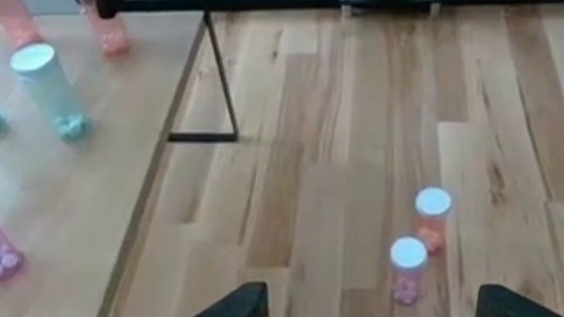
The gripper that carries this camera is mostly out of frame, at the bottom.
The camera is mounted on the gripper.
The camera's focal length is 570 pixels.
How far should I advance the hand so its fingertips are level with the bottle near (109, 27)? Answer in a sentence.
The bottle near (109, 27) lies ahead of the gripper tips, along the gripper axis, by 0.36m.

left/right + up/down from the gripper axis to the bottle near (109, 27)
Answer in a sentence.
To center the bottle near (109, 27) on the tool axis, the gripper moves 0.18m to the left and 0.04m up.

